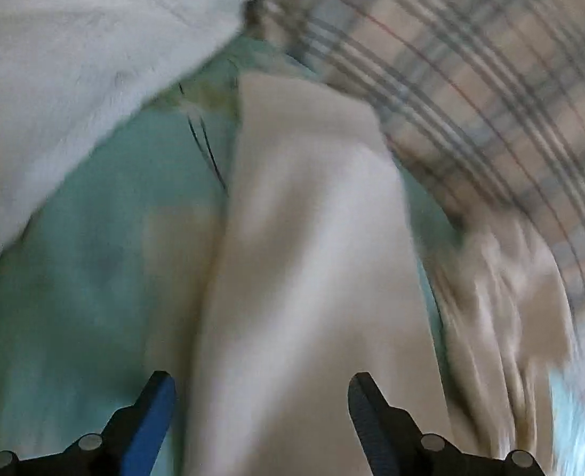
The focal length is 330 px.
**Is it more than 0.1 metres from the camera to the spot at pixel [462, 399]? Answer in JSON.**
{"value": true}

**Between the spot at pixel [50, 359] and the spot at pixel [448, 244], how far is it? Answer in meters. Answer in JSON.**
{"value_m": 0.323}

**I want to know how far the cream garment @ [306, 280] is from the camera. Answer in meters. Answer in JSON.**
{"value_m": 0.179}

